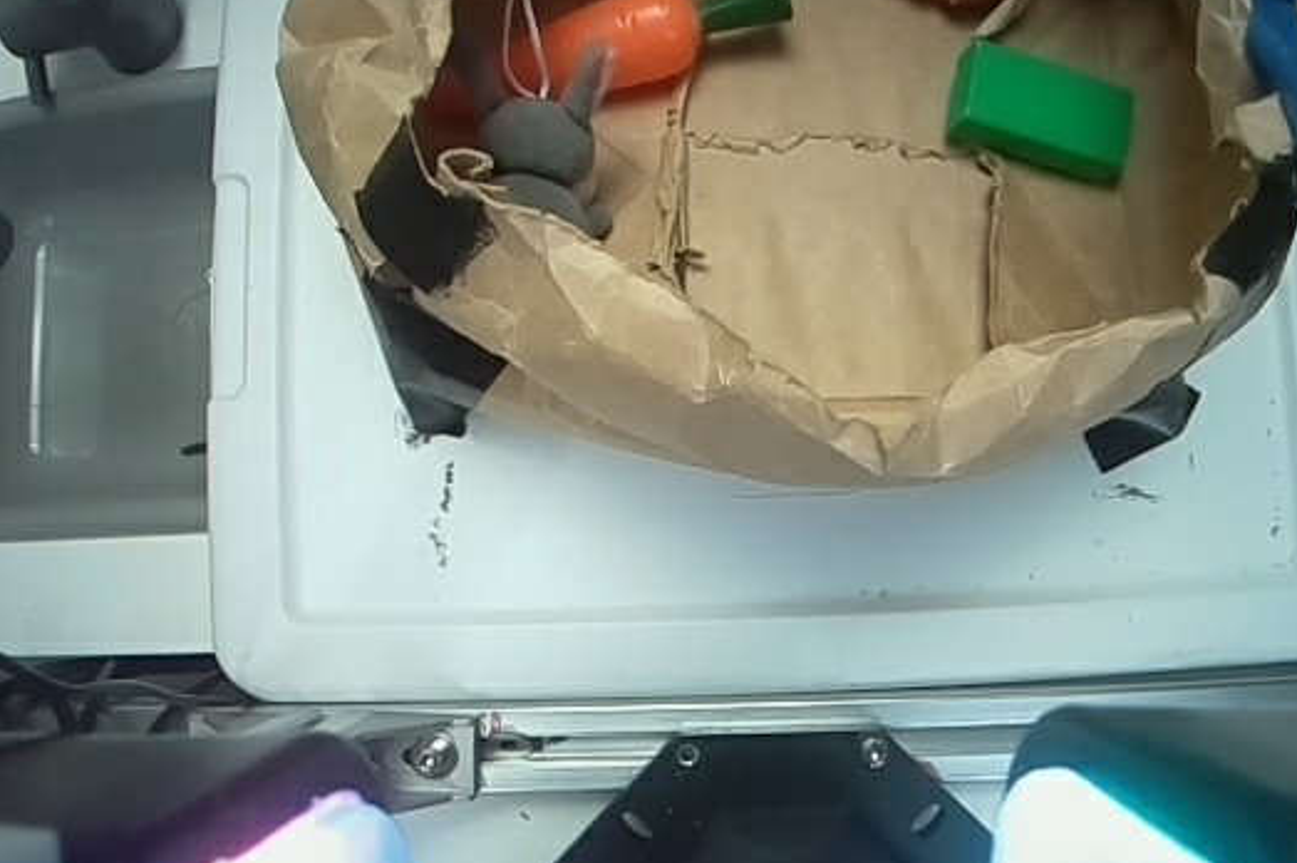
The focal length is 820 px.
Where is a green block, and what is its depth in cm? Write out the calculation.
Position in the image: (1018, 105)
Edges: (954, 86), (1130, 137)
Size in pixels = √((1130 - 954)² + (137 - 86)²) = 183 px
True size ≈ 6.4 cm
Distance = focal length · true size / size in pixels = 820 · 6.4 / 183 = 28.7 cm
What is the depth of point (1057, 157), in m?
0.277
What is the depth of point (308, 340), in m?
0.305
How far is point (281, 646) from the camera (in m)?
0.297
